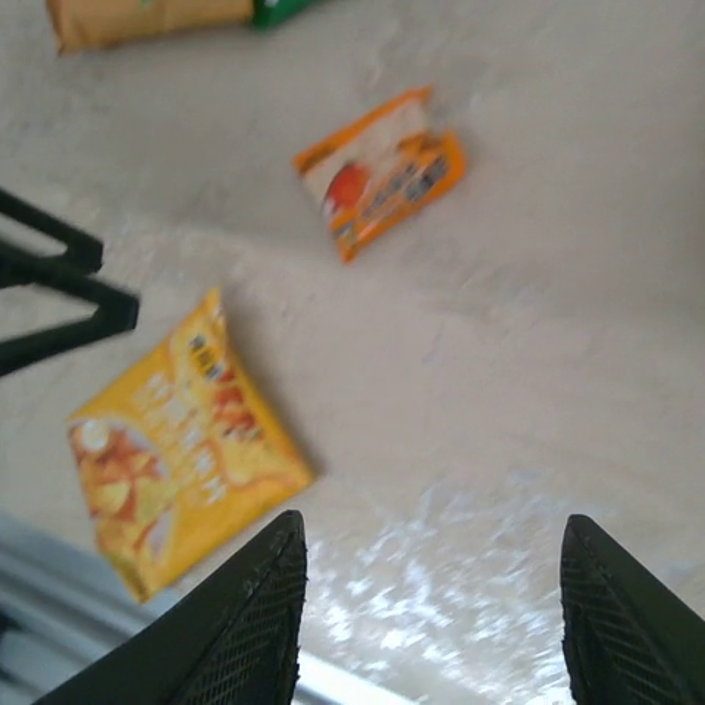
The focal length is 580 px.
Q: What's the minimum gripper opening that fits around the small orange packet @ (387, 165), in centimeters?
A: 9.1
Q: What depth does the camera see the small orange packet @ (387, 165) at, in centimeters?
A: 34.2
